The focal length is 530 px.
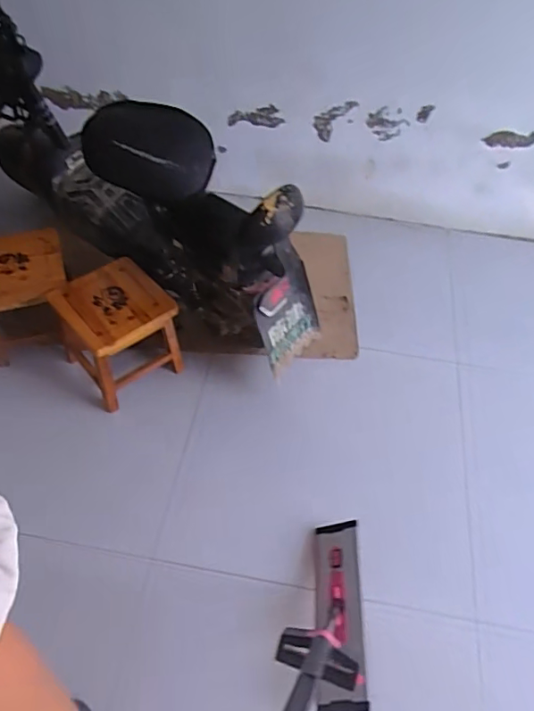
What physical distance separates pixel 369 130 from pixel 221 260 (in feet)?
3.115

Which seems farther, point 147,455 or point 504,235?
point 504,235

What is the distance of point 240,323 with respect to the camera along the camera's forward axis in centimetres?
154.6

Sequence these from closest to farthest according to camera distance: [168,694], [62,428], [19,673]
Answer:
1. [19,673]
2. [168,694]
3. [62,428]

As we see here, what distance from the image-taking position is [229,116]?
6.108 feet

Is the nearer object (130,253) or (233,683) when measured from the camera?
(233,683)

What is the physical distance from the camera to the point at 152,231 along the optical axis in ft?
5.116

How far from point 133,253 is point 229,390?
54.8cm

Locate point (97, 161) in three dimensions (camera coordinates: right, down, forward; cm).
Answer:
(-38.1, -43.6, 119.5)

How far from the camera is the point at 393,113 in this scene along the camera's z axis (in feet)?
5.889

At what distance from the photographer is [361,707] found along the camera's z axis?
3.419ft

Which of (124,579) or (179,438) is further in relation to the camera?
(179,438)

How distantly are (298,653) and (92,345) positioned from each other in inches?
33.41

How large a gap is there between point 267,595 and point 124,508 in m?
0.698

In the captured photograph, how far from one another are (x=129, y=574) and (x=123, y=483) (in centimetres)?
54.9

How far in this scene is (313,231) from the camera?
6.865 ft

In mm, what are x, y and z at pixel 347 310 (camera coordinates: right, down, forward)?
(278, -154, 1832)

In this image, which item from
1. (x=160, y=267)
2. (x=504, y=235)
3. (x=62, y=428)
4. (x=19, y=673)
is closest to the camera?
(x=19, y=673)

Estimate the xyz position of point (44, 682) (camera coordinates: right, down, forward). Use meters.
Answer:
(-0.159, 0.233, 0.375)

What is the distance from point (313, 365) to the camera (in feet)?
5.725

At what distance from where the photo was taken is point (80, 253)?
5.570 feet

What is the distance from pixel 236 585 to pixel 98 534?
66.3 cm

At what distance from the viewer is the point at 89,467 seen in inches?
70.33
